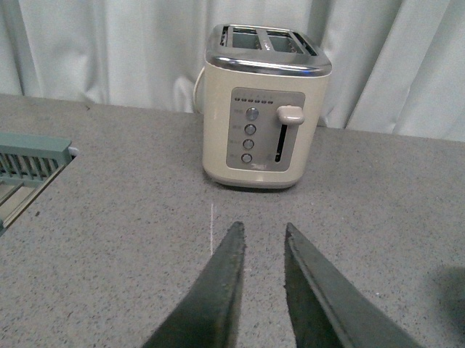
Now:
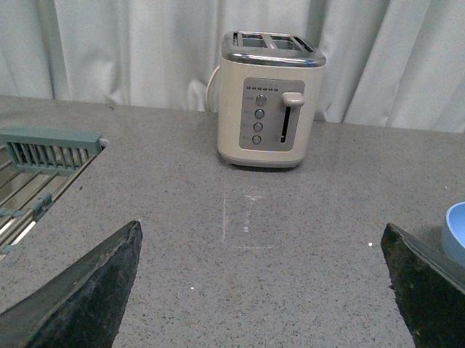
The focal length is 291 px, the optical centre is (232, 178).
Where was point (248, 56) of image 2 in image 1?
[237, 61]
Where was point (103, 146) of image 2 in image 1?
[73, 156]
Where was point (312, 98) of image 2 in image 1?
[313, 112]
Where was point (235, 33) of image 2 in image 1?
[226, 27]
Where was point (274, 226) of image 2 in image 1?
[264, 268]
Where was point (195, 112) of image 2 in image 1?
[181, 114]
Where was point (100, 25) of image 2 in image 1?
[71, 12]
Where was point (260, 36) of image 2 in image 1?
[254, 31]
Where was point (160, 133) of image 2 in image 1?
[140, 139]
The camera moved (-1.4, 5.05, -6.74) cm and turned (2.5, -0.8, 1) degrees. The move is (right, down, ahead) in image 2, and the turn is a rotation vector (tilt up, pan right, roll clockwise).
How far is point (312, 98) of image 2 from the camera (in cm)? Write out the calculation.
Same point in image 1: (313, 112)
Lens distortion: small
Without the rotation = (313, 112) rotated by (-2.5, 0.8, -1) degrees = (316, 124)
Disparity in y = 124 - 98 = 26 px
Pixels from centre = 124 - 178 = -54 px
Depth = (focal length * move down - pixels from centre * move ahead) / disparity = (291 * 5.05 - (-54) * (-6.74)) / 26 = (1469.55 - 363.96) / 26 = 1105.59 / 26 = 42.5 cm
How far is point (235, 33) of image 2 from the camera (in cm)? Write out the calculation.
Same point in image 1: (226, 27)
Lens distortion: small
Without the rotation = (226, 27) rotated by (-2.5, 0.8, -1) degrees = (228, 43)
Disparity in y = 43 - 33 = 10 px
Pixels from centre = 43 - 178 = -135 px
Depth = (focal length * move down - pixels from centre * move ahead) / disparity = (291 * 5.05 - (-135) * (-6.74)) / 10 = (1469.55 - 909.9) / 10 = 559.65 / 10 = 56.0 cm
